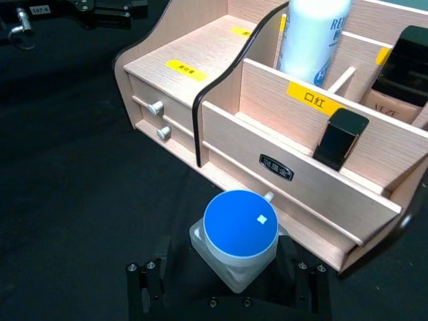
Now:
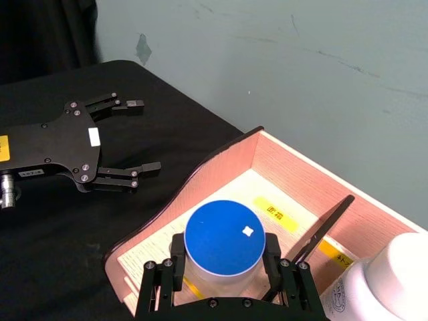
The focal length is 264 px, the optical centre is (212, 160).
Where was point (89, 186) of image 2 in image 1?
[89, 22]
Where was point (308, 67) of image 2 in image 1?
out of view
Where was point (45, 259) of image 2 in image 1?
[66, 113]
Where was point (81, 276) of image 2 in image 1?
[98, 119]
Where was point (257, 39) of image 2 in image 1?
out of view
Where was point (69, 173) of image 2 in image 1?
[72, 7]
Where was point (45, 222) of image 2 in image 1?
[59, 93]
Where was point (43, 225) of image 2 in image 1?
[59, 95]
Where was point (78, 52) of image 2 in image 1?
out of view
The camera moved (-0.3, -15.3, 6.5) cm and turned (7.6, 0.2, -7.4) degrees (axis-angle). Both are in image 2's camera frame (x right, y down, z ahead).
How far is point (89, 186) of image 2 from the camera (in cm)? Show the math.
Match in image 1: (89, 22)
Lens distortion: small
With the camera's turn undone = (89, 22) rotated by (-7.6, -0.2, 7.4) degrees = (111, 50)
Parallax in y = 50 - 186 = -136 px
Pixels from centre = 50 - 160 = -110 px
Depth = (focal length * move down - pixels from centre * move ahead) / parallax = (264 * (-15.3) - (-110) * 6.5) / (-136) = (-4039.2 - (-715)) / (-136) = -3324.2 / (-136) = 24.4 cm
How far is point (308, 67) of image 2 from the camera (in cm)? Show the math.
Match in image 1: out of view, so can't triangulate
Estimated depth ≈ 36.3 cm
